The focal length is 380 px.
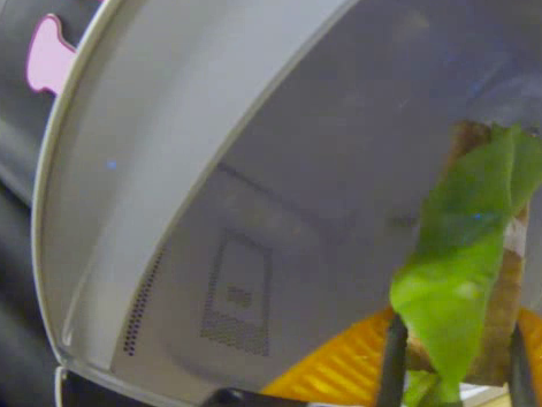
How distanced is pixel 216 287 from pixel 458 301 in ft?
0.673

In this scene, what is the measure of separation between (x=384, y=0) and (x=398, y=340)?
30.6 centimetres

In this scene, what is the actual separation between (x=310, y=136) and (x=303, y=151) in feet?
0.056

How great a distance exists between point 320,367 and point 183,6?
0.106 meters

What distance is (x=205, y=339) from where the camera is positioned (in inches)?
8.61

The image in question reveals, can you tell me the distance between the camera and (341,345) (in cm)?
11.4

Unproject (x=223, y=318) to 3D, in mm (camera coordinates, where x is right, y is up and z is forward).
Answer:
(-41, -89, 248)

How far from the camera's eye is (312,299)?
0.303 metres

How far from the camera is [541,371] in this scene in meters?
0.074

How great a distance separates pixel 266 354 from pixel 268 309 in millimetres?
52

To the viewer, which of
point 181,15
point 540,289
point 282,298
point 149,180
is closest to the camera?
point 181,15

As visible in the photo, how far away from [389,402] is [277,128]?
295 mm

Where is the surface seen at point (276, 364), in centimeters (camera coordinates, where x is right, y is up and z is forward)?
(-0.9, -12.1, 23.1)

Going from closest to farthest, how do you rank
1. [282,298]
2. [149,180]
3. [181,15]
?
[181,15] < [149,180] < [282,298]

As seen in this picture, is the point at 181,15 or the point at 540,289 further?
the point at 540,289

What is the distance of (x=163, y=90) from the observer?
6.3 centimetres

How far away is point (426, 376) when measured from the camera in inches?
3.89

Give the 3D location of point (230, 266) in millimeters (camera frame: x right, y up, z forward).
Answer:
(-36, -57, 300)

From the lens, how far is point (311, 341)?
0.263 metres

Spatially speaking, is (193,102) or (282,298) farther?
(282,298)

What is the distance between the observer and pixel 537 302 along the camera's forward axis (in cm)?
14.9

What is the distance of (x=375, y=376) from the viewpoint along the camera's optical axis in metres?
0.092

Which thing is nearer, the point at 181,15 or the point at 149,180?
the point at 181,15
